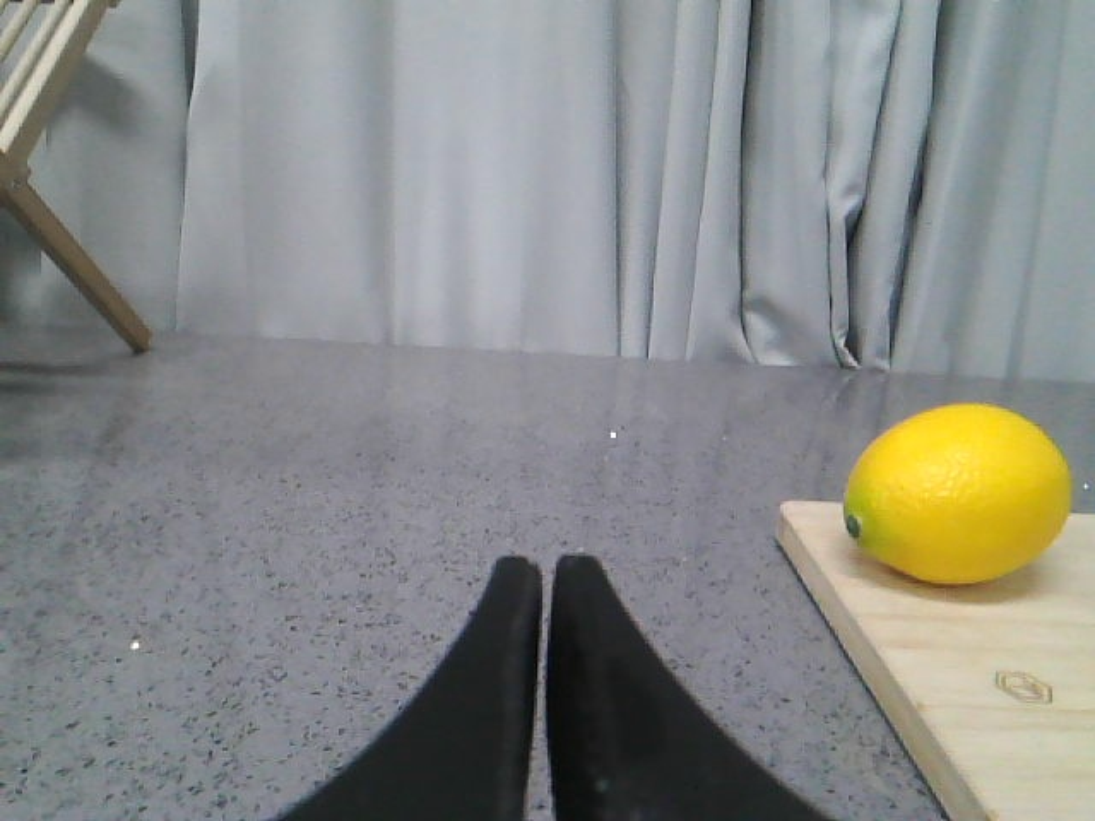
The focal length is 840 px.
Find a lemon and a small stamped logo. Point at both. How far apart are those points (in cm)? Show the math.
Lemon: at (960, 495), depth ≈ 29.8 cm
Small stamped logo: at (1020, 685), depth ≈ 26.5 cm
Difference across the image ≈ 5.4 cm
Depth difference = 29.8 − 26.5 = 3.3 cm
Straight-line distance = √(difference across the image² + depth difference²) = √(5.4² + 3.3²) = 6.3 cm
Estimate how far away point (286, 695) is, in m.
0.27
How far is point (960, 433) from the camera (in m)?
0.31
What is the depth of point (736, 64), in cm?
64.6
